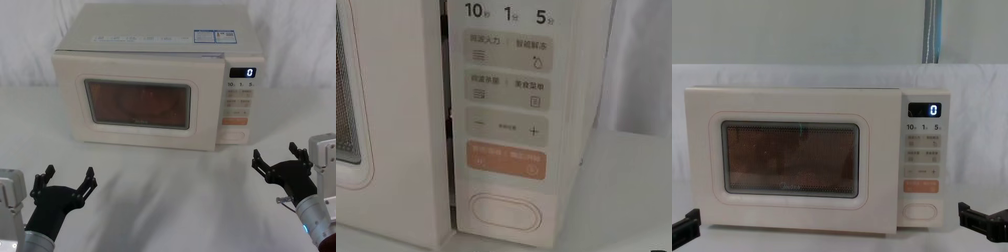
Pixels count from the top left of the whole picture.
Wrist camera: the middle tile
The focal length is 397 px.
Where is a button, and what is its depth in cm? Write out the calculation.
Pixel: (505, 213)
Opposite edges: (470, 204), (541, 218)
Span in the image = √((541 - 470)² + (218 - 204)²) = 72 px
Real span ≈ 5.7 cm
Distance = focal length × real span / span in the image = 397 × 5.7 / 72 = 31.4 cm
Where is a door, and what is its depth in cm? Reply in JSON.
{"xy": [391, 41], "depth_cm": 24.6}
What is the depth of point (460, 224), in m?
0.322
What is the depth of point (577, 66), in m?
0.254
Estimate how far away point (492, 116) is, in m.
0.270
